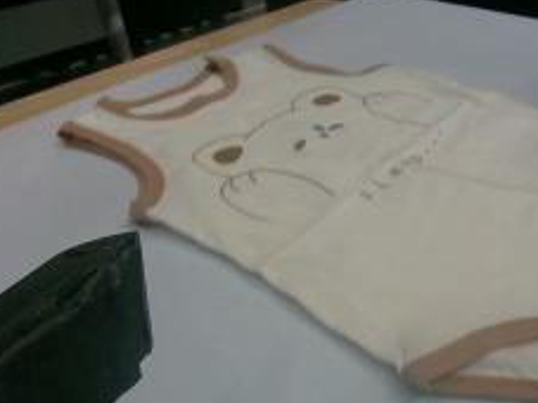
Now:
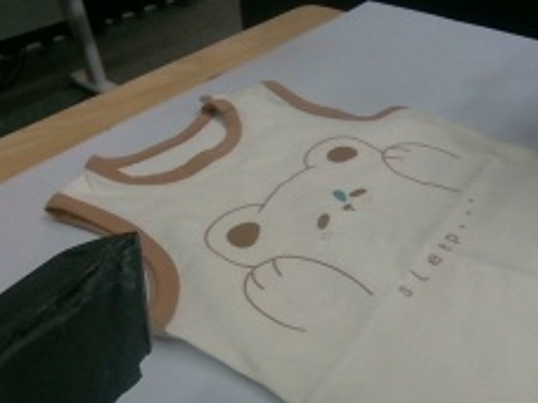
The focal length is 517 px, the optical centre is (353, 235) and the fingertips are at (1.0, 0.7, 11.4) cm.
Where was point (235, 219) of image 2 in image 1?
[222, 144]
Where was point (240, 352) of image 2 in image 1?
[210, 231]
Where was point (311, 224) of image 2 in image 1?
[289, 147]
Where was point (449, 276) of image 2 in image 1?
[407, 184]
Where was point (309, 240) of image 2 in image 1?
[284, 159]
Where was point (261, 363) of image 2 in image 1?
[227, 240]
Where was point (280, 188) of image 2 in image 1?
[266, 123]
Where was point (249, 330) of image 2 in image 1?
[220, 217]
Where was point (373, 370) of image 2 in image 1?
[325, 247]
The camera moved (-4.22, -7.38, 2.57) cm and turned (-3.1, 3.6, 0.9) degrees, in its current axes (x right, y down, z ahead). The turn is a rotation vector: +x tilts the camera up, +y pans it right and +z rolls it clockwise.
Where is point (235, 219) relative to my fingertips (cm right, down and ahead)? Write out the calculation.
In image 1: (222, 144)
Lens distortion: small
Corrected for the turn = (222, 144) rotated by (3.1, -3.6, -0.9) degrees = (183, 115)
Parallax in y = 115 - 219 = -104 px
Pixels from centre = 115 - 235 = -120 px
Depth = (focal length * move down - pixels from centre * move ahead) / parallax = (517 * (-7.38) - (-120) * 2.57) / (-104) = (-3815.46 - (-308.4)) / (-104) = -3507.06 / (-104) = 33.7 cm
Right of the camera = (x - centre x) * depth / focal length = (235 - 353) * 33.7 / 517 = -7.7 cm
Down from the camera = (y - centre y) * depth / focal length = (219 - 235) * 33.7 / 517 = -1.0 cm
From the fingertips = (right, down, depth) - fingertips = (-7.7, -1.0, 33.7) - (1.0, 0.7, 11.4) = (-8.7, -1.7, 22.3) cm
Is that point where the fingertips would close? no
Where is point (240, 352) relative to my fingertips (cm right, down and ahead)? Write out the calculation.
In image 1: (210, 231)
Lens distortion: small
Corrected for the turn = (210, 231) rotated by (3.1, -3.6, -0.9) degrees = (174, 205)
Parallax in y = 205 - 352 = -147 px
Pixels from centre = 205 - 235 = -30 px
Depth = (focal length * move down - pixels from centre * move ahead) / parallax = (517 * (-7.38) - (-30) * 2.57) / (-147) = (-3815.46 - (-77.1)) / (-147) = -3738.36 / (-147) = 25.4 cm
Right of the camera = (x - centre x) * depth / focal length = (240 - 353) * 25.4 / 517 = -5.6 cm
Down from the camera = (y - centre y) * depth / focal length = (352 - 235) * 25.4 / 517 = 5.7 cm
From the fingertips = (right, down, depth) - fingertips = (-5.6, 5.7, 25.4) - (1.0, 0.7, 11.4) = (-6.6, 5.0, 14.0) cm
Is that point where the fingertips would close? no
